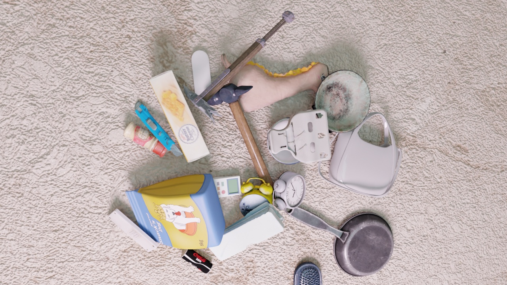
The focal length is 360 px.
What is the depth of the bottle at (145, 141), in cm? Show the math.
Edge pixels: (125, 127), (166, 151)
Actual size across the line of sight ≈ 11.4 cm
Size in the image = √((166 − 125)² + (151 − 127)²) = 48 px
Distance = focal length × actual size / size in the image = 360 × 11.4 / 48 = 85.5 cm
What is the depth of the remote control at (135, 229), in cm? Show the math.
Edge pixels: (111, 212), (154, 249)
Actual size across the line of sight ≈ 13.8 cm
Size in the image = √((154 − 111)² + (249 − 212)²) = 57 px
Distance = focal length × actual size / size in the image = 360 × 13.8 / 57 = 87.2 cm
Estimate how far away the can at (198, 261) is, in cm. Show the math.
Edge pixels: (183, 250), (210, 269)
Actual size across the line of sight ≈ 8.5 cm
Size in the image = √((210 − 183)² + (269 − 250)²) = 33 px
Distance = focal length × actual size / size in the image = 360 × 8.5 / 33 = 92.7 cm
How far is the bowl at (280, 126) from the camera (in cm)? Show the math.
Edge pixels: (281, 119), (292, 164)
Actual size across the line of sight ≈ 11.9 cm
Size in the image = √((292 − 281)² + (164 − 119)²) = 46 px
Distance = focal length × actual size / size in the image = 360 × 11.9 / 46 = 93.1 cm
